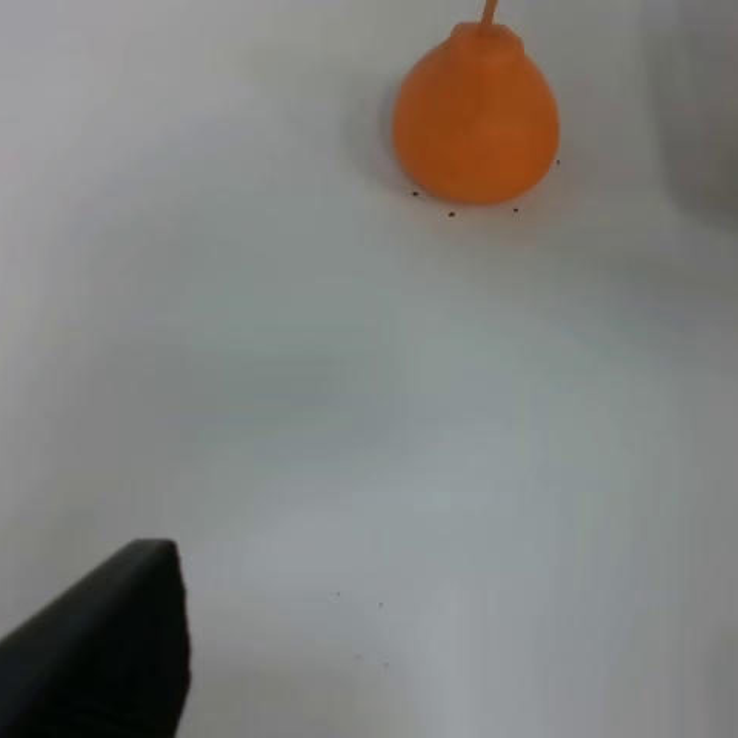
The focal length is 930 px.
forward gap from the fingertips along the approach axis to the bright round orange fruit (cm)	34.4
